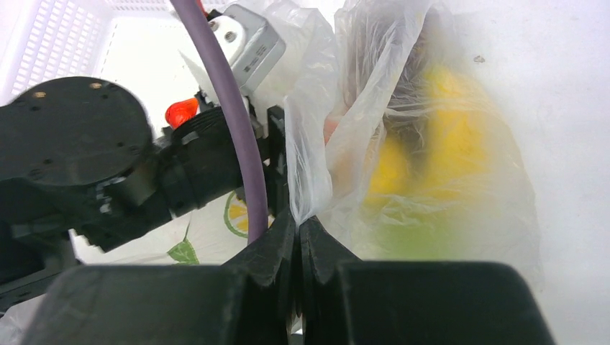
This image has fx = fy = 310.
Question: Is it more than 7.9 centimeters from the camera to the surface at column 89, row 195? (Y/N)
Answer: Y

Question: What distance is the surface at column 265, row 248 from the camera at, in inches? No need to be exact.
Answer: roughly 4 inches

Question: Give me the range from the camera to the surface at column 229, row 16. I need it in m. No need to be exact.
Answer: roughly 0.18 meters

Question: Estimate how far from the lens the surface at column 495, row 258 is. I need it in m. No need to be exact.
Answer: roughly 0.31 meters

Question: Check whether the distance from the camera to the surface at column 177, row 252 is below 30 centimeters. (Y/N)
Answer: N

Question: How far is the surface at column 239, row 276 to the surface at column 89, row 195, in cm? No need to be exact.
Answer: roughly 13 centimeters

